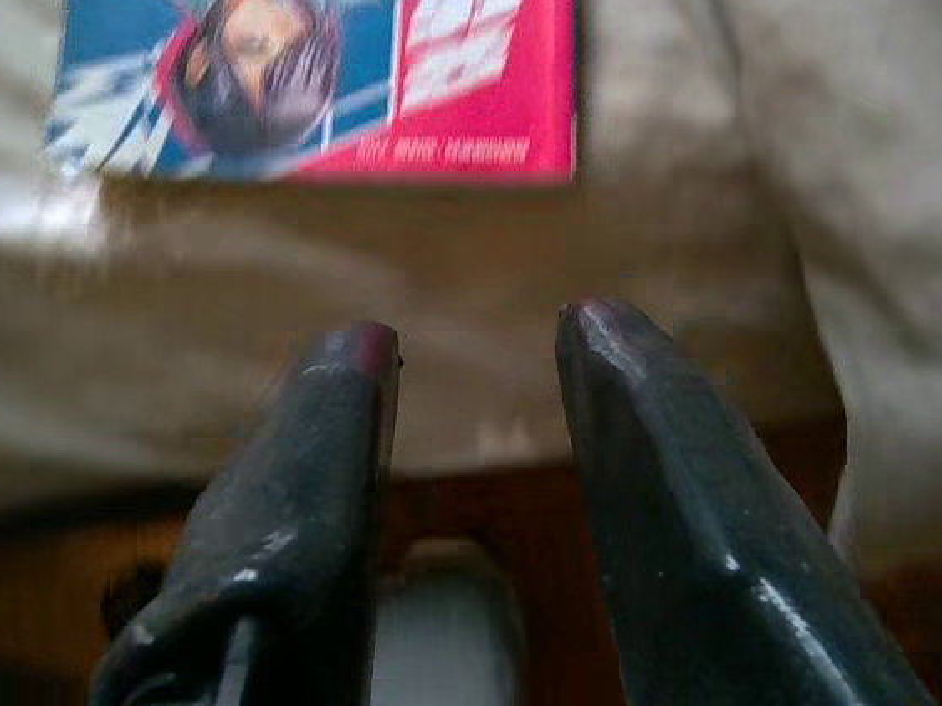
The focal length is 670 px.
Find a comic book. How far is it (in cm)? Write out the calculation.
Position in the image: (251, 40)
Edge pixels: (62, 44), (573, 44)
Span in pixels = 573 - 62 = 511 px
True span ~ 14.6 cm
Distance = focal length * true span / span in pixels = 670 * 14.6 / 511 = 19.1 cm
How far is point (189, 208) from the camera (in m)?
0.189
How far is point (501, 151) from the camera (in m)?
0.181
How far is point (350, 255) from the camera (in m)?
0.195
